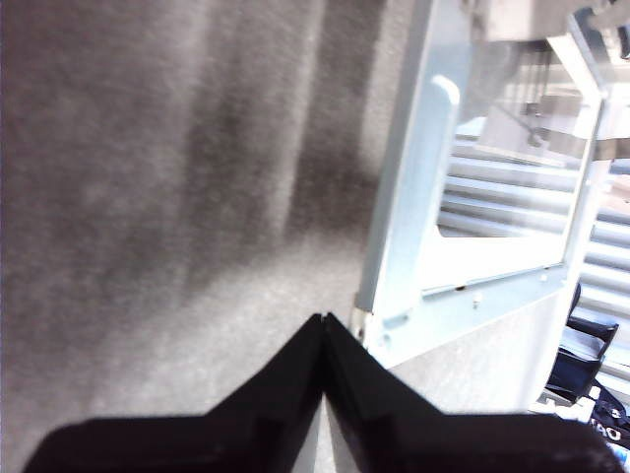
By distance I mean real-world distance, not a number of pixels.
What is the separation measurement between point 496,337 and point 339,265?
0.285 metres

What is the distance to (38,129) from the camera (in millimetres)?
87

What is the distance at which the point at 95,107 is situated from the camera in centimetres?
9.4

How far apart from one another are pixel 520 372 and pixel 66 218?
0.549 m

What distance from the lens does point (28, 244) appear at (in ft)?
0.295

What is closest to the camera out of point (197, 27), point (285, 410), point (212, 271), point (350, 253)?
point (285, 410)

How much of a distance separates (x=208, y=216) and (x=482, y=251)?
0.126 meters

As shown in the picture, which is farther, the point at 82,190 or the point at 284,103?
the point at 284,103

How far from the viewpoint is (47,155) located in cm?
8.9

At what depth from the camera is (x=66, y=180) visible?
0.093m

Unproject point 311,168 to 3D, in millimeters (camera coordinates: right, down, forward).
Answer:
(-4, -23, 152)

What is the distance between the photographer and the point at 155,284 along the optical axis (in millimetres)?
115

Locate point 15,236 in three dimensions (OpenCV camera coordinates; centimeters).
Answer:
(-6.0, 0.0, 8.8)

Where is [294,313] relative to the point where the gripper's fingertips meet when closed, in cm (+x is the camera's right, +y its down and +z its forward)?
(-1.1, -0.2, 3.9)

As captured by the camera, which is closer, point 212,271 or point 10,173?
point 10,173

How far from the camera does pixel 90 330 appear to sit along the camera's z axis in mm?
104

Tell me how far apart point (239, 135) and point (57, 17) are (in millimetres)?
50

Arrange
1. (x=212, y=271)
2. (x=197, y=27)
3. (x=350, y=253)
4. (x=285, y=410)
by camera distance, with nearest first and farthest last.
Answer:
(x=285, y=410) < (x=197, y=27) < (x=212, y=271) < (x=350, y=253)

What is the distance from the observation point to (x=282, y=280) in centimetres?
15.3

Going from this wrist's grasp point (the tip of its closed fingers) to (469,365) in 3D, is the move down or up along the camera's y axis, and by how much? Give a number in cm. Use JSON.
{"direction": "down", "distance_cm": 7.2}

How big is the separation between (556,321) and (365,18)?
2.088 feet

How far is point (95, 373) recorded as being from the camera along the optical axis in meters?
0.107

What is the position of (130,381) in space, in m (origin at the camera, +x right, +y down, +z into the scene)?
(-0.049, 0.037, 0.115)

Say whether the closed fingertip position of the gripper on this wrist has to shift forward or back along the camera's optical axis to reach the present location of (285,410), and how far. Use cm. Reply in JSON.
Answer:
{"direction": "back", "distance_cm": 4.3}

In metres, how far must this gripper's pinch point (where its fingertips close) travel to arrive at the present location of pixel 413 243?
0.037

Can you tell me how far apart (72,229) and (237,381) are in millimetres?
75

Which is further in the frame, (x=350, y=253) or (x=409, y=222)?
(x=350, y=253)
